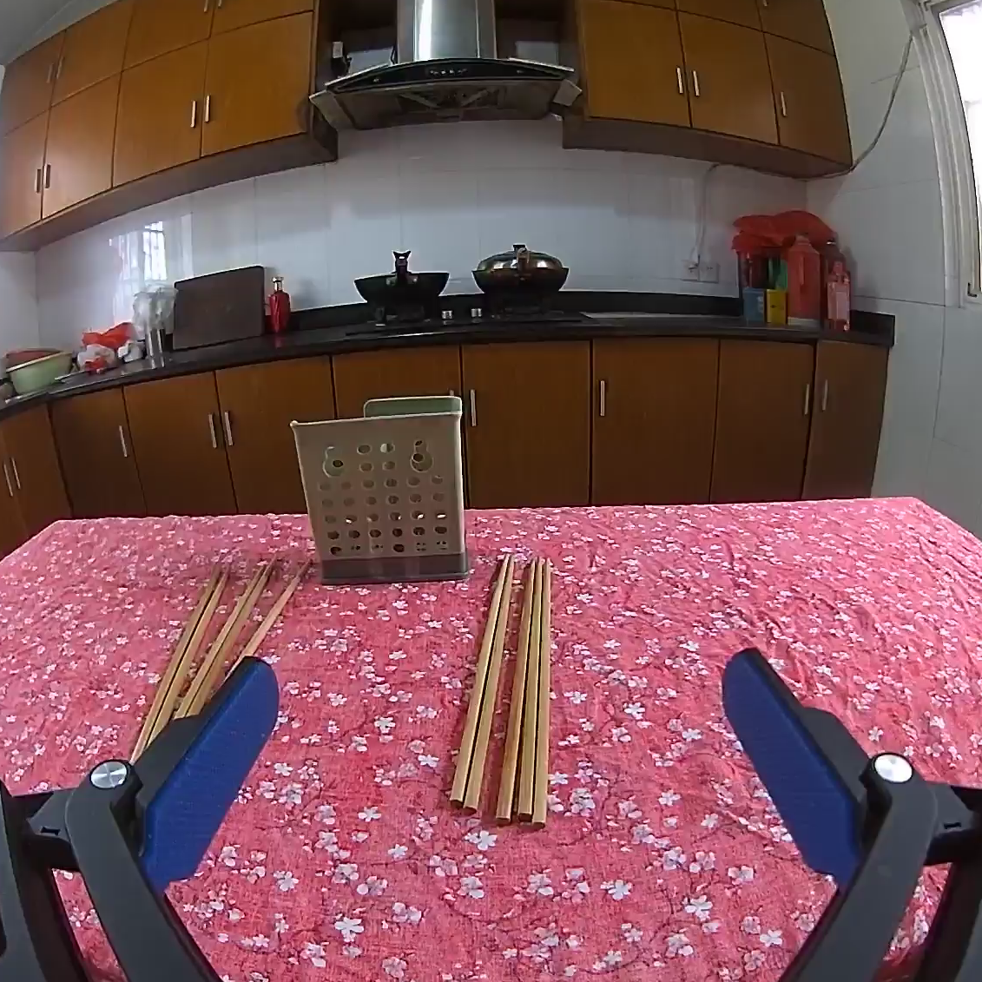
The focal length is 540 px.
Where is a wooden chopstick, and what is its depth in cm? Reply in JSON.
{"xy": [495, 620], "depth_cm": 39.2}
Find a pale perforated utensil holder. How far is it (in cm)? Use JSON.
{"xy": [384, 475], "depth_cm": 41.9}
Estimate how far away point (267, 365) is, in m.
1.476
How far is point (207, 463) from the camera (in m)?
1.566
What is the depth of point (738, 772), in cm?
24.6
